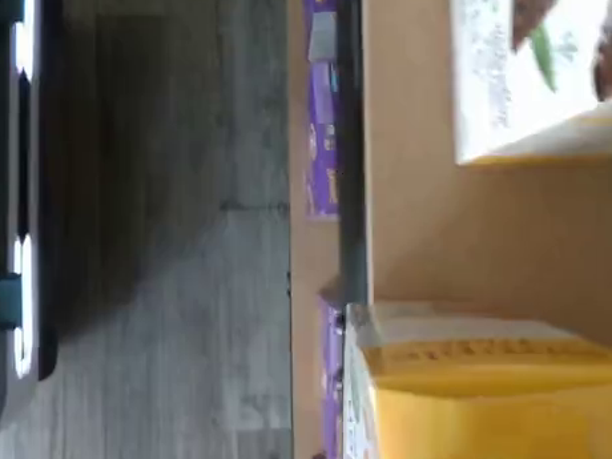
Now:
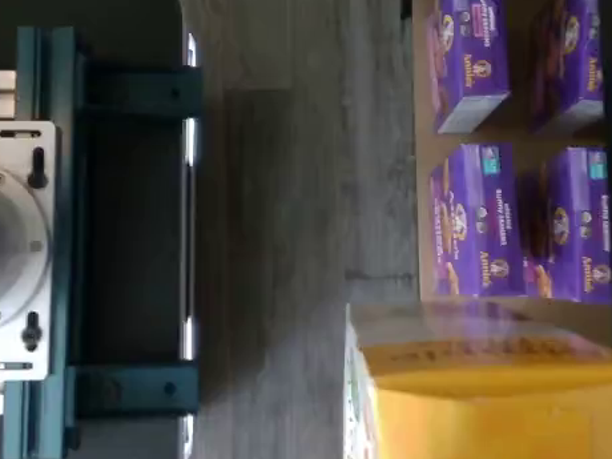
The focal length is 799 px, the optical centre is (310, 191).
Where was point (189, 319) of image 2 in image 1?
[27, 237]
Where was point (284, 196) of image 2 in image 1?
[157, 125]
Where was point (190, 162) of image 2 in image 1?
[28, 74]
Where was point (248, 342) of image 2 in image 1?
[119, 273]
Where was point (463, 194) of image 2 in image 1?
[314, 112]
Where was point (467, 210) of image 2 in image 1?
[316, 128]
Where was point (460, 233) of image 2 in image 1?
[313, 152]
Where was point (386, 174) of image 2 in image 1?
[262, 104]
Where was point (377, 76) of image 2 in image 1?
[254, 3]
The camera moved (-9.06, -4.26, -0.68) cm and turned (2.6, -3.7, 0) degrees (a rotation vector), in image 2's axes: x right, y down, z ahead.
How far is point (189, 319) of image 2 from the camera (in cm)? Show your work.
Same point in image 1: (27, 237)
Lens distortion: small
Without the rotation = (27, 237) rotated by (-2.6, 3.7, 0) degrees = (83, 272)
Parallax in x = 83 − 189 = -106 px
Pixels from centre = 83 − 310 = -227 px
Depth = (focal length × move right − pixels from centre × move ahead) ÷ parallax = (799 × (-9.06) − (-227) × (-0.68)) ÷ (-106) = (-7238.94 − 154.36) ÷ (-106) = -7393.3 ÷ (-106) = 69.7 cm
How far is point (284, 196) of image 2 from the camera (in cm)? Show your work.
Same point in image 1: (157, 125)
Lens distortion: small
Without the rotation = (157, 125) rotated by (-2.6, 3.7, 0) degrees = (210, 162)
Parallax in x = 210 − 284 = -74 px
Pixels from centre = 210 − 310 = -100 px
Depth = (focal length × move right − pixels from centre × move ahead) ÷ parallax = (799 × (-9.06) − (-100) × (-0.68)) ÷ (-74) = (-7238.94 − 68) ÷ (-74) = -7306.94 ÷ (-74) = 98.7 cm
